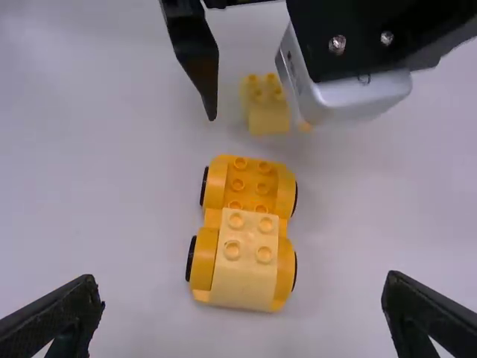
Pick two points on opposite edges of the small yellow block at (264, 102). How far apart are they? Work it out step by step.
True size ~ 4.9 cm
Opposite edges: (258, 75), (272, 134)
Size in the image = sqrt((272 - 258)**2 + (134 - 75)**2) = 61 px
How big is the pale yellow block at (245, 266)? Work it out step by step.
True size ~ 5.1 cm
Opposite edges: (239, 307), (255, 212)
Size in the image = sqrt((255 - 239)**2 + (307 - 212)**2) = 96 px
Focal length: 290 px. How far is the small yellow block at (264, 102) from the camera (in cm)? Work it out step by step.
Distance = focal length * true size / size in the image = 290 * 4.9 / 61 = 23.3 cm
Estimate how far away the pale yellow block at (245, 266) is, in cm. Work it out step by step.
Distance = focal length * true size / size in the image = 290 * 5.1 / 96 = 15.4 cm
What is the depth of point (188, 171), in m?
0.215
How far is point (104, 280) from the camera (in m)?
0.172
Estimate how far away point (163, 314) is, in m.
0.167
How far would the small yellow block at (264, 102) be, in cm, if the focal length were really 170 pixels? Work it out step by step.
Distance = focal length * true size / size in the image = 170 * 4.9 / 61 = 13.7 cm
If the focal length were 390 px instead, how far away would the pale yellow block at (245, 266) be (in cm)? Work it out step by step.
Distance = focal length * true size / size in the image = 390 * 5.1 / 96 = 20.7 cm
